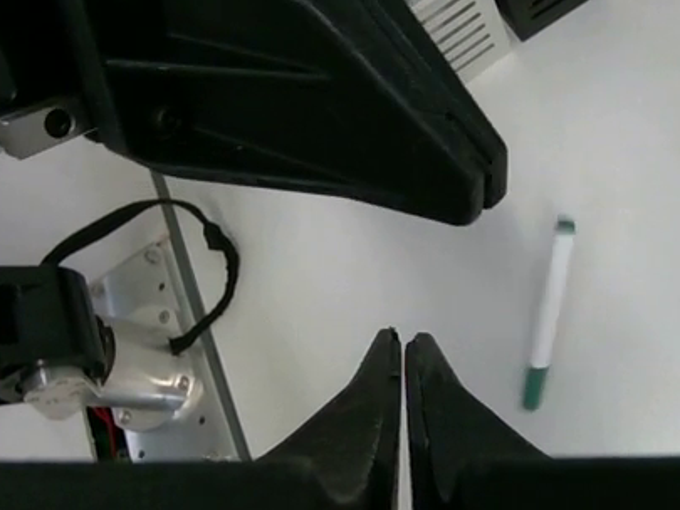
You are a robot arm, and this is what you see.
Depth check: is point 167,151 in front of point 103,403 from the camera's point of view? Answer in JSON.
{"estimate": true}
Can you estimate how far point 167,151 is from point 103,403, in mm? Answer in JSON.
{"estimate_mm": 386}
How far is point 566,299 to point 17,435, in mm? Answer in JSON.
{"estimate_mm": 481}
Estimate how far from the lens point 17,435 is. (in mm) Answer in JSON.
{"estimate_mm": 605}
